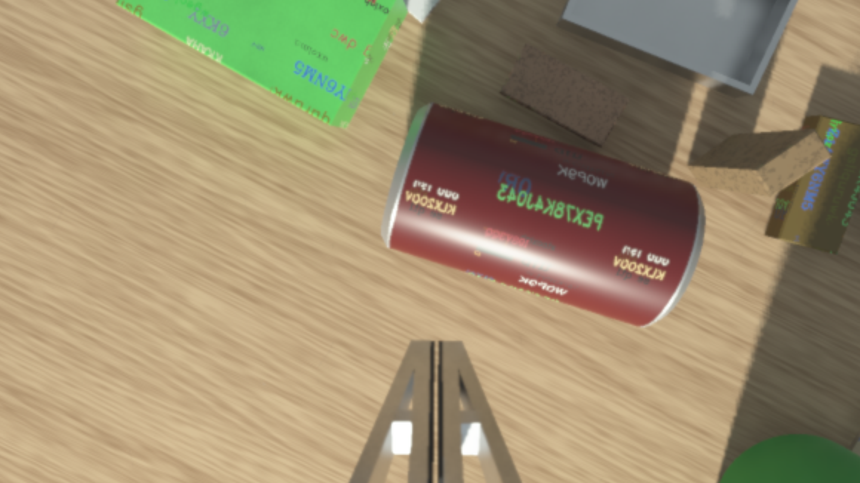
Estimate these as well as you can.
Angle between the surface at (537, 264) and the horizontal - 30 deg
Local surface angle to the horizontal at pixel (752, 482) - 84 deg
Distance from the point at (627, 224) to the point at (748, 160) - 0.06 m
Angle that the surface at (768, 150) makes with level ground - 89 deg
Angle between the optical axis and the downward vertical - 9 deg
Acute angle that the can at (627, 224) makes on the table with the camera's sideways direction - 17 deg
